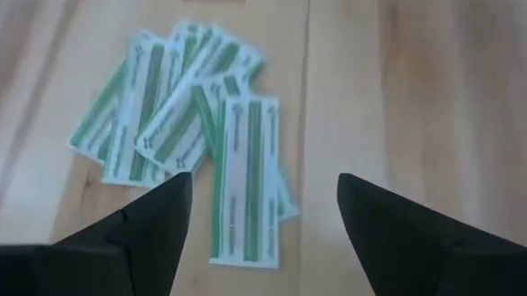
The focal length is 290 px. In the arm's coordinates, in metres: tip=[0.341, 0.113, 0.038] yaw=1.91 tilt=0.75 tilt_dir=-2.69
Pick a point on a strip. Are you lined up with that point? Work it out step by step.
Strip: pixel (244, 219)
Spot straight below the gripper: (267, 204)
Offset right in the picture ≈ -0.012 m
Offset up in the picture ≈ -0.007 m
Picture right, in the arm's axes = (cos(yaw), sin(yaw)) = (cos(1.91), sin(1.91)) = (-0.333, 0.943)
Picture up, in the arm's axes = (-sin(yaw), cos(yaw)) = (-0.943, -0.333)
Move = offset right × picture right + offset up × picture up = -0.012 × (-0.333, 0.943) + (-0.007) × (-0.943, -0.333) = (0.011, -0.009) m
New position = tip + move = (0.341, 0.113) + (0.011, -0.009) = (0.352, 0.104) m
Distance to move = √(0.011² + (-0.009)²) = 0.014 m
Lined up (within 0.02 m)? 0.014 < 0.02, so yes
